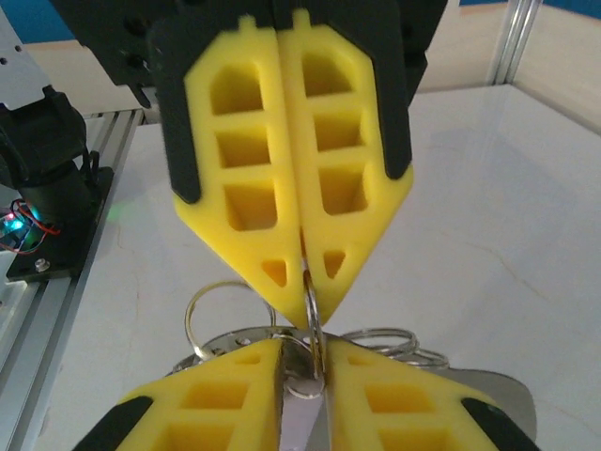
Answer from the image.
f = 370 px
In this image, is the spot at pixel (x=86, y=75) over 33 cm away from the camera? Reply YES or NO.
YES.

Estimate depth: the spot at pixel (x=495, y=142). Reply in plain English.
The spot at pixel (x=495, y=142) lies at roughly 54.5 cm from the camera.

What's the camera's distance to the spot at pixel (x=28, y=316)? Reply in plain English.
The scene depth at the spot at pixel (x=28, y=316) is 33.8 cm.

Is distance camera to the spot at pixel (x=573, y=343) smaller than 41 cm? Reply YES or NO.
YES.

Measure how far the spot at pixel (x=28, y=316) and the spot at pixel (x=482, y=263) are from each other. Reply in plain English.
The distance of the spot at pixel (x=28, y=316) from the spot at pixel (x=482, y=263) is about 43.6 cm.

